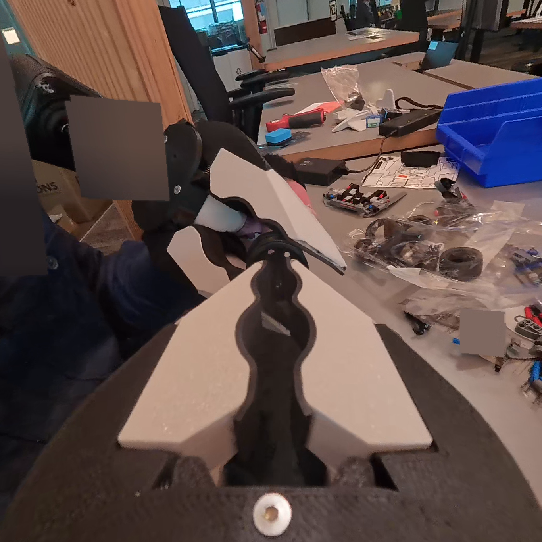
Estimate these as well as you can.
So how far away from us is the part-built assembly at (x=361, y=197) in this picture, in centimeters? approx. 54.7 centimeters
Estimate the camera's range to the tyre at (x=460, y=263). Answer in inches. approx. 13.8 inches
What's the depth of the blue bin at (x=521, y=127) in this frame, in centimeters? approx. 45.7 centimeters
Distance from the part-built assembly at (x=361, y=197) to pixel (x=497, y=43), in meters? approx. 5.617 meters
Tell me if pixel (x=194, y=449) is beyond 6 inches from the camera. no
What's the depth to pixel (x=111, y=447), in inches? approx. 2.4 inches
